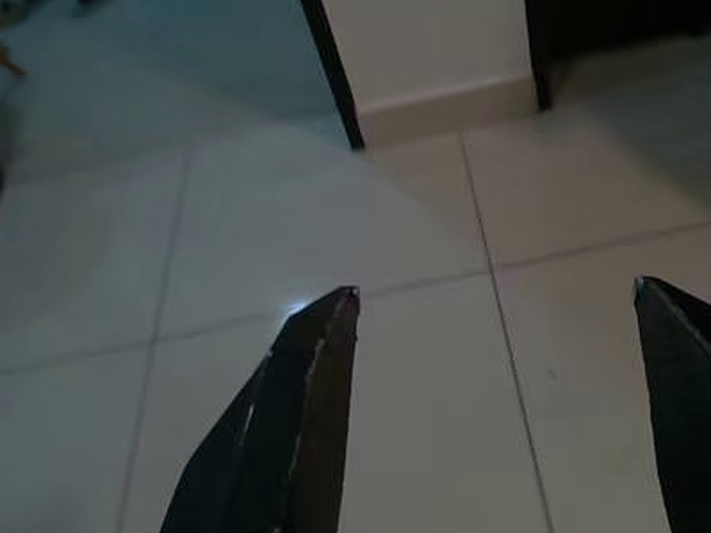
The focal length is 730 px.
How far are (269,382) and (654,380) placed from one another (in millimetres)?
52

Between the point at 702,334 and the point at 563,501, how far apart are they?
84.1 centimetres

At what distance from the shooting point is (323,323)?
9.8 centimetres

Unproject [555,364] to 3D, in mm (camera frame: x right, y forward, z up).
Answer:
(263, 950, -129)

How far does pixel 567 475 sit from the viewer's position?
2.856ft

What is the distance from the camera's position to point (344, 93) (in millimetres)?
1214

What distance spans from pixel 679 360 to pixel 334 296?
5.2cm

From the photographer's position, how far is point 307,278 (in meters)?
1.15

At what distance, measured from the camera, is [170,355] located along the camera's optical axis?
1.13m

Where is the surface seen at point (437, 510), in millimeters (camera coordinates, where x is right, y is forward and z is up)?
(99, 889, -292)

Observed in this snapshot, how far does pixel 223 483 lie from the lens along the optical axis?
7.5 centimetres

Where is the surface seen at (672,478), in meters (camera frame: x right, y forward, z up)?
(0.039, 0.087, -0.026)

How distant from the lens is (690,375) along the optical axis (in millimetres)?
85

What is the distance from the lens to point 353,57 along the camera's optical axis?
1164 millimetres

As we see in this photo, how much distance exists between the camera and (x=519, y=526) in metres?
0.85

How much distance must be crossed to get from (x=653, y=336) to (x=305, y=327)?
0.157 ft
